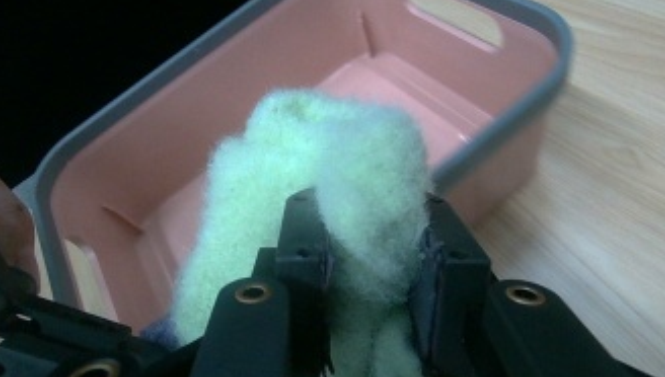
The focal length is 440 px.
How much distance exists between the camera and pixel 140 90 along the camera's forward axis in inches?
11.26

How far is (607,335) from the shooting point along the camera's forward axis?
207 mm

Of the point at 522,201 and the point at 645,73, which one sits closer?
the point at 522,201

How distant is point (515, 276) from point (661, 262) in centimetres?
6.7

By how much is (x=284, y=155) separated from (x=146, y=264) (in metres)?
0.256

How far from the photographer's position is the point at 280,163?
0.307ft

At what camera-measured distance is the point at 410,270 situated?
8.4cm

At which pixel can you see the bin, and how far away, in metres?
(540, 25), 0.212 metres

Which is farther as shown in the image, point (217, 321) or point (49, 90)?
point (49, 90)

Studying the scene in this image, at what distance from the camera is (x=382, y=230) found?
8.0cm

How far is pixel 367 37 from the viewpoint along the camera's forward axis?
0.347 metres

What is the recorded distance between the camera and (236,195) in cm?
9.2

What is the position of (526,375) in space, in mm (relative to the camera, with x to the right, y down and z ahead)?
(24, 24, 55)

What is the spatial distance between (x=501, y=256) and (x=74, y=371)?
0.228 meters

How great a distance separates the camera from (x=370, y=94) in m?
0.338

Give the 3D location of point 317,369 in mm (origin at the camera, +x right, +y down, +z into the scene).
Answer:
(-3, 31, 74)

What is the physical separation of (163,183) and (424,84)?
20.8 centimetres

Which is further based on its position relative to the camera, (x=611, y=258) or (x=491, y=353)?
(x=611, y=258)
